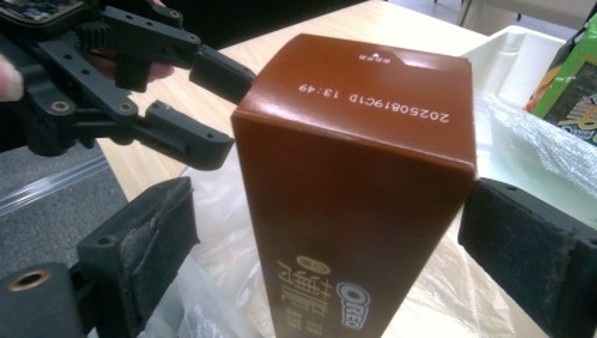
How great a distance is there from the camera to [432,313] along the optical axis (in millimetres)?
216

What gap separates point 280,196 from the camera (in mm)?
85

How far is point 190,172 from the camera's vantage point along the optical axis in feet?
0.972

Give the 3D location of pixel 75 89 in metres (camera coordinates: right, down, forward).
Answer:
(-0.096, -0.035, 0.132)

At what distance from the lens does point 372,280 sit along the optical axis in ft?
0.324

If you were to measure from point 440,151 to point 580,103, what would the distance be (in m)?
0.283

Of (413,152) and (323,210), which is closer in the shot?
(413,152)

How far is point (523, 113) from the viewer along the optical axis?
17.1 cm

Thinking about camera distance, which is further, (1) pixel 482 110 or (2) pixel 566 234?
(1) pixel 482 110

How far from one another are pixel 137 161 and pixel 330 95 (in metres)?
0.311

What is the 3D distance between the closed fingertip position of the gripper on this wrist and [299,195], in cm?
3.2

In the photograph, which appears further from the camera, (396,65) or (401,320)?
(401,320)

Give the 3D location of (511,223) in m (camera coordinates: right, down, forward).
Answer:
(0.052, 0.013, 0.074)

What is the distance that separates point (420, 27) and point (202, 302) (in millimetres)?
569

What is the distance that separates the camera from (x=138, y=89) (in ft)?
0.632

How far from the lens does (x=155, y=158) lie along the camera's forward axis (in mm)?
327

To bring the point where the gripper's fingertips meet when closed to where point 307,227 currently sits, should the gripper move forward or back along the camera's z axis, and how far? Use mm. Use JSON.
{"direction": "back", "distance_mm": 22}

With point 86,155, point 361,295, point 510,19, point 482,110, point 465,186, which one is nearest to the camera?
point 465,186

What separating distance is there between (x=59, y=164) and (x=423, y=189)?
149.4 cm

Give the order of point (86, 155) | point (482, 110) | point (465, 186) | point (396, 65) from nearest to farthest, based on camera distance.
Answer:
point (465, 186) < point (396, 65) < point (482, 110) < point (86, 155)

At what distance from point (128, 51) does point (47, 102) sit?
6.7 cm

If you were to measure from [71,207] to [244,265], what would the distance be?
1.132 m

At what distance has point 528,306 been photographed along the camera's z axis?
0.070m

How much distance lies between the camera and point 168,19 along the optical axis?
0.594 ft

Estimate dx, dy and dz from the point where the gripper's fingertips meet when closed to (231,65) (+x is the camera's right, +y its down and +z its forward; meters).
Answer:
(-0.048, -0.068, 0.069)

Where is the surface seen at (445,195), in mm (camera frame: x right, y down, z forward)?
(31, 5, 63)

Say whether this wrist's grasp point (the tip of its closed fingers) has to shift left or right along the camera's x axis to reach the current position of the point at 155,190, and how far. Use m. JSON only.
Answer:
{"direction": "left", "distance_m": 0.049}
